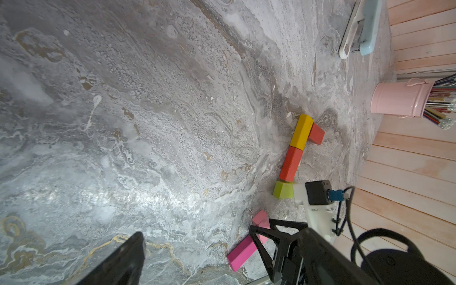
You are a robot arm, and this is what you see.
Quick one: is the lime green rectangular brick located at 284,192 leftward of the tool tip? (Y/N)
N

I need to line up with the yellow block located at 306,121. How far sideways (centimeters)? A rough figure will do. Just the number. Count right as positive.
15

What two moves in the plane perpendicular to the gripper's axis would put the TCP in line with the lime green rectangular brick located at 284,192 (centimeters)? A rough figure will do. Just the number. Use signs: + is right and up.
[11, -12]

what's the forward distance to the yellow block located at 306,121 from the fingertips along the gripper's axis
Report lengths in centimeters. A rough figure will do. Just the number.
22

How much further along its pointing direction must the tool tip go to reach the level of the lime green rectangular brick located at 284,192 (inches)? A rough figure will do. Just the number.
7

